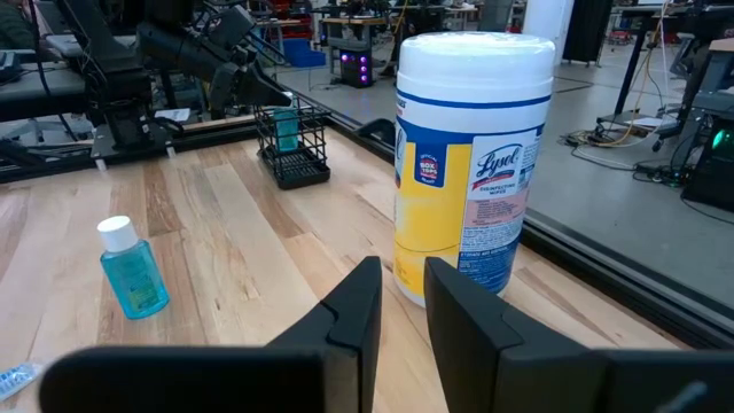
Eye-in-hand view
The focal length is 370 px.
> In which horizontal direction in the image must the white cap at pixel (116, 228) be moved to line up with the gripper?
Right.
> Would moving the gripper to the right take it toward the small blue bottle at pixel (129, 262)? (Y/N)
N.
